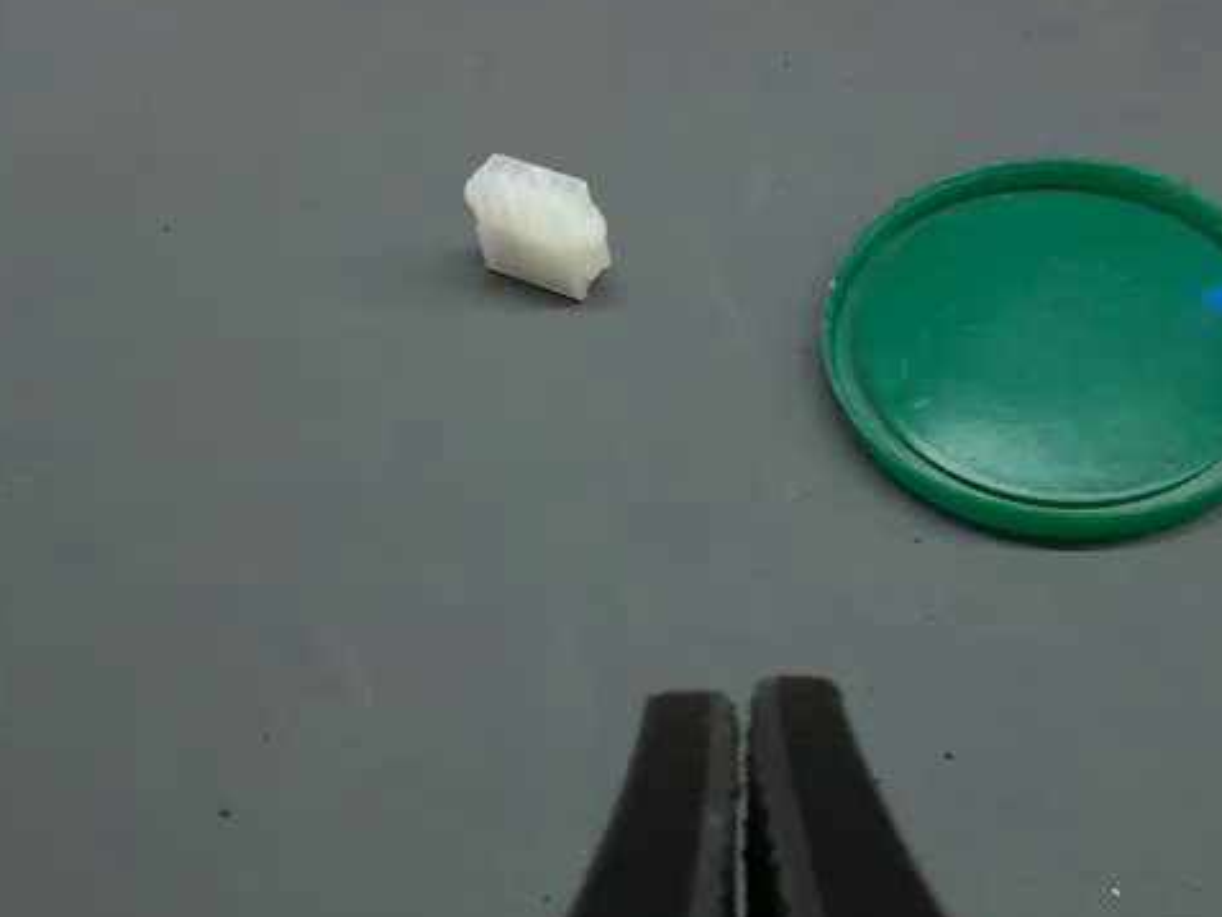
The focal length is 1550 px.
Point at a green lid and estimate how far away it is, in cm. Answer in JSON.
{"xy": [1064, 341], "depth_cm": 28.6}
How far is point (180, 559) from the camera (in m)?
0.29
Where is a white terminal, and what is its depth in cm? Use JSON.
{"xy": [541, 226], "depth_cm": 30.4}
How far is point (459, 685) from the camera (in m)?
0.26
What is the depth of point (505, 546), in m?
0.28
